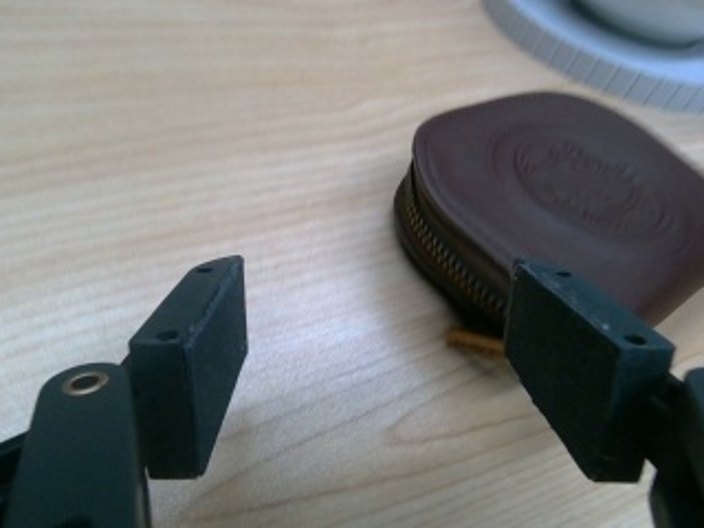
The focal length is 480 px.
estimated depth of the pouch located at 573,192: 145 millimetres
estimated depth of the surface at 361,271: 150 millimetres
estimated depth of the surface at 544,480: 122 millimetres
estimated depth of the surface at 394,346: 137 millimetres
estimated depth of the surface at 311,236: 154 millimetres
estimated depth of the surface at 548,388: 87 millimetres
